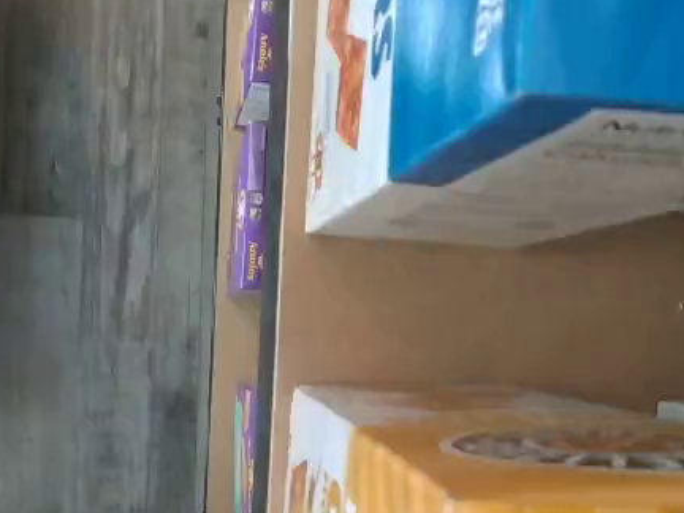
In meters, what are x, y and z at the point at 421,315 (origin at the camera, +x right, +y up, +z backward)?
(0.028, -0.020, -0.327)

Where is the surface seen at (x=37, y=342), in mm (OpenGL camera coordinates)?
(-315, -89, -1002)

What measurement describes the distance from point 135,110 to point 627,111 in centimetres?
96.1

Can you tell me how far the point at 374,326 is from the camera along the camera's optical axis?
0.324 m

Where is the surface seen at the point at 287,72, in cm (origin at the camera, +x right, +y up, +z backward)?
(-2.0, 6.8, -35.6)

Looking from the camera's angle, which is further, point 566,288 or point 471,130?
point 566,288

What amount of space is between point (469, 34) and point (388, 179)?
2.18 inches

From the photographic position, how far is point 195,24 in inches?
41.51

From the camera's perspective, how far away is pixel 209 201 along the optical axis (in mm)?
1043

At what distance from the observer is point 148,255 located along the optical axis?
3.373ft

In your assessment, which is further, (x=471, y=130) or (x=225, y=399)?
(x=225, y=399)

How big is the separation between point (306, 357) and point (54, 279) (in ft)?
2.450

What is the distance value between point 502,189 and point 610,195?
0.071 ft

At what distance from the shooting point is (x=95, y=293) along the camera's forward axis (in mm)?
1016

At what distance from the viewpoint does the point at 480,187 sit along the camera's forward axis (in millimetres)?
192

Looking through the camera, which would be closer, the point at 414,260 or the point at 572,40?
the point at 572,40

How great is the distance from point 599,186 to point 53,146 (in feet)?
3.004

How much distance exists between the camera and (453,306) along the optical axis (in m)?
0.329

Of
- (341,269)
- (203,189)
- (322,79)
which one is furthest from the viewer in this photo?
(203,189)

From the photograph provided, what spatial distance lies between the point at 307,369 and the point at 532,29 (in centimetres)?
21.7

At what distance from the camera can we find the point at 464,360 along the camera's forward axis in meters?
0.329

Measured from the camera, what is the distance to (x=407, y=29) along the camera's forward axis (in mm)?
184

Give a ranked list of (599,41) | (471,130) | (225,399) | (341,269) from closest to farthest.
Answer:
(599,41), (471,130), (341,269), (225,399)
